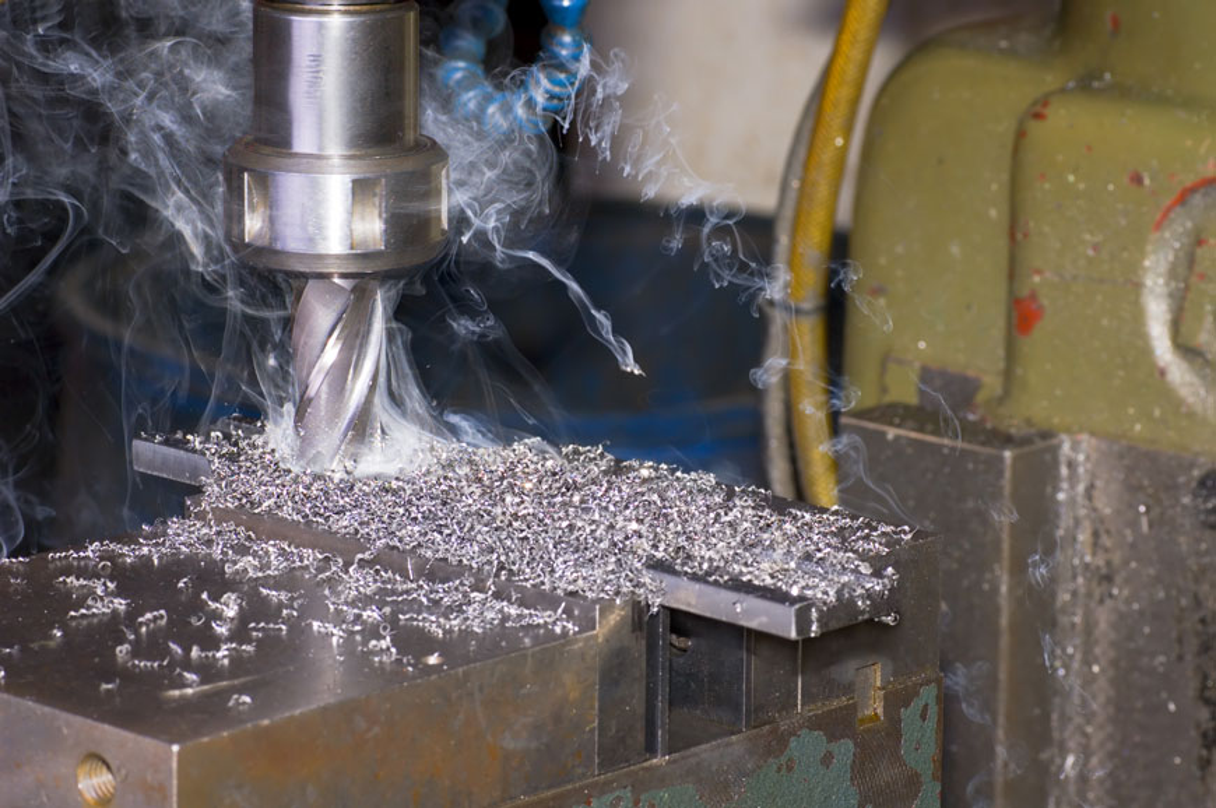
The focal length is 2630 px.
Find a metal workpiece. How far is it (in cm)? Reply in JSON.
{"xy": [584, 527], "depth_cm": 54.9}
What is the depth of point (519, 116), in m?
0.72
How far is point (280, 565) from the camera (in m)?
0.55
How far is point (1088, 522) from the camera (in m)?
0.77
